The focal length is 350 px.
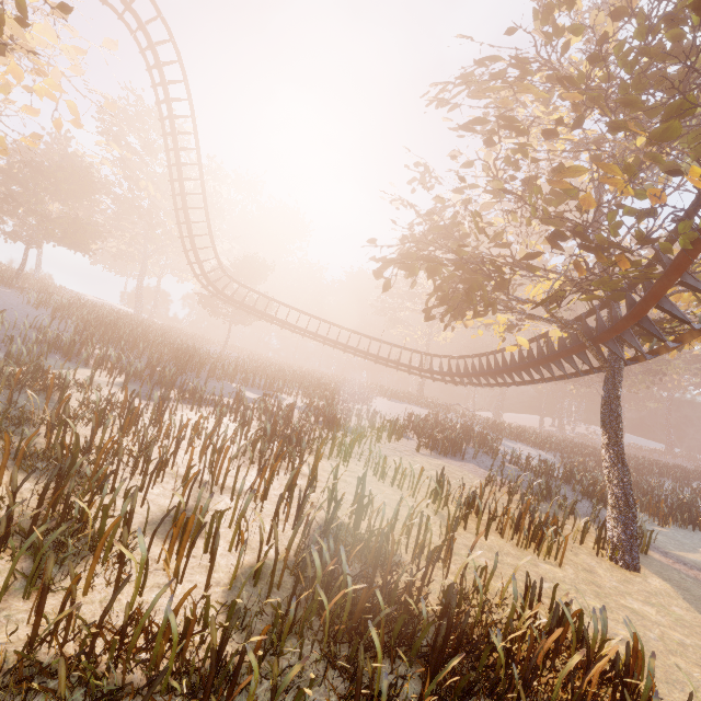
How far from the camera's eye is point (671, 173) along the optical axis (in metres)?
7.21

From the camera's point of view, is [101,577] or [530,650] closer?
[101,577]

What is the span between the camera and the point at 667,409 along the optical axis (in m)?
68.8

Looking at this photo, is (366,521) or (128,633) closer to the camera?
(128,633)

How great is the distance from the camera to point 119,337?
65.8 feet

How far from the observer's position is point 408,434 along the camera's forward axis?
2202 cm

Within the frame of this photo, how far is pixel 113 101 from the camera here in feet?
136

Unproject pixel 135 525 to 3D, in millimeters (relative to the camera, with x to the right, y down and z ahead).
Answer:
(-3843, 3119, 6258)

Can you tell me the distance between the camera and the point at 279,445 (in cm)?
1009

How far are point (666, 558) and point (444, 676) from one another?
42.8 ft

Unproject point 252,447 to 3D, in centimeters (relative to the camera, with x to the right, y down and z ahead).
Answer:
(-297, 294, 1063)

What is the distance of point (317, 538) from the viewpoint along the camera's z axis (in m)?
6.02

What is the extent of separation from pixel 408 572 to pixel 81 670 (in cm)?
488

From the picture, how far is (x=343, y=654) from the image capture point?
4.82 meters

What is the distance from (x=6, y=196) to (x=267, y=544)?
37.2 meters

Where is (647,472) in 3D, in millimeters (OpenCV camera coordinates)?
(30146, 12380, 35531)

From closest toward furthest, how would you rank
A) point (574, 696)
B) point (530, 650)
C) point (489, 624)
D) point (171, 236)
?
point (574, 696)
point (530, 650)
point (489, 624)
point (171, 236)

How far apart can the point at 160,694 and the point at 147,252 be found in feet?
163

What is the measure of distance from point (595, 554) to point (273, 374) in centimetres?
2610

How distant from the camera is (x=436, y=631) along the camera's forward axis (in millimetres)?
5297

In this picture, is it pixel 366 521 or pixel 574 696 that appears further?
pixel 366 521

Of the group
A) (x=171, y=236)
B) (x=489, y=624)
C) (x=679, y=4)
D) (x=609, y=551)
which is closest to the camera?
(x=489, y=624)

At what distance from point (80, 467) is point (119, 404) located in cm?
488
